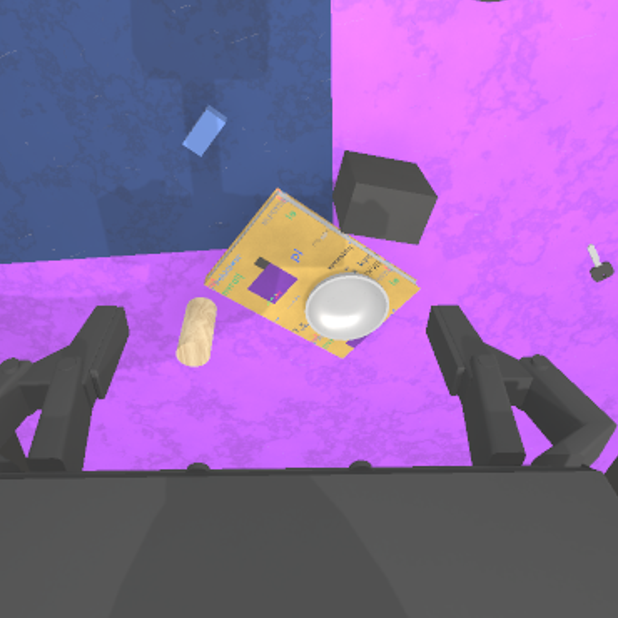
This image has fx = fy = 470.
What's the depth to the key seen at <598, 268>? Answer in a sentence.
The image puts the key seen at <598, 268> at a depth of 52.3cm.
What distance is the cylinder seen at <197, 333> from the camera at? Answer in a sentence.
Along the camera's viewing axis, the cylinder seen at <197, 333> is 47.5cm out.
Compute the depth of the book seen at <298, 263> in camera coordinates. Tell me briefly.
The scene depth at the book seen at <298, 263> is 47.4cm.
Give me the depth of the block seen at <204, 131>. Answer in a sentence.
From where the picture was taken, the block seen at <204, 131> is about 38.1cm away.
